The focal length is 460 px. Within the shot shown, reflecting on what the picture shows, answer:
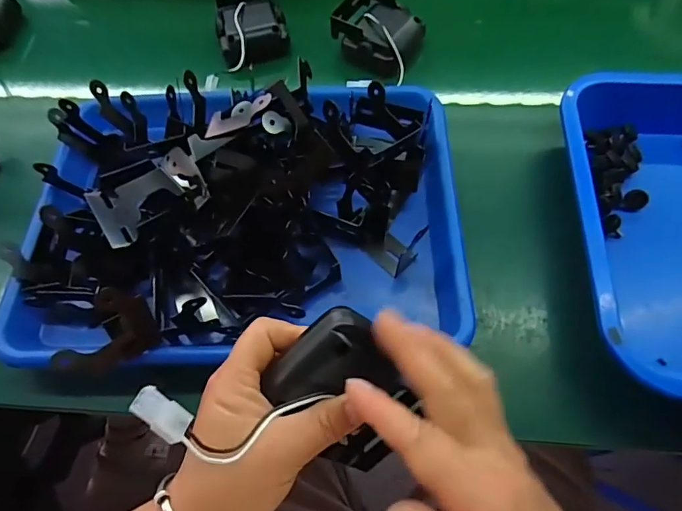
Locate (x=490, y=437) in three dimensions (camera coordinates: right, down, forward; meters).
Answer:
(0.067, 0.081, 0.208)

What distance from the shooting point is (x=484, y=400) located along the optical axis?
21.7cm

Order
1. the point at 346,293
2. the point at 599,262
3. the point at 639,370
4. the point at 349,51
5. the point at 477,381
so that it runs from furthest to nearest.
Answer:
the point at 349,51
the point at 346,293
the point at 599,262
the point at 639,370
the point at 477,381

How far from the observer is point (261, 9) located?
495 mm

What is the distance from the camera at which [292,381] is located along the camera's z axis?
24.3cm

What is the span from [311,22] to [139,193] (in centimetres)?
34.2

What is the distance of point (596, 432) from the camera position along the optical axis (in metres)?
0.35

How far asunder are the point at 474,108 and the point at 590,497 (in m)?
0.42

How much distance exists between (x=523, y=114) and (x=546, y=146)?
3.8cm

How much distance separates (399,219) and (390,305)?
7.6cm

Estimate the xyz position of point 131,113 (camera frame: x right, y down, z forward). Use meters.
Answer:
(-0.173, -0.117, 0.381)

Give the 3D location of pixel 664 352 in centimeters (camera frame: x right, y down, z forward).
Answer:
(22.3, 6.7, 32.2)

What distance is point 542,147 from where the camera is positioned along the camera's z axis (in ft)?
1.38

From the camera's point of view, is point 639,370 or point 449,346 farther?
point 639,370

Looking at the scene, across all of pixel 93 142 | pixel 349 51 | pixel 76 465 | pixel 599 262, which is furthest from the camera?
pixel 76 465

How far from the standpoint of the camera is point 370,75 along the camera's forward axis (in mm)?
496

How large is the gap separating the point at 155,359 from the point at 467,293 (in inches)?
8.44

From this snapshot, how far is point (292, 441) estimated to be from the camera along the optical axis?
22.8cm

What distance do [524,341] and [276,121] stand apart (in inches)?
9.31

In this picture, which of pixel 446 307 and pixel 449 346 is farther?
pixel 446 307

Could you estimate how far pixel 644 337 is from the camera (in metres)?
0.33

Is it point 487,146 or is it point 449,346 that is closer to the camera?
point 449,346

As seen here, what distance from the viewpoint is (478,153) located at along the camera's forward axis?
45.4 cm
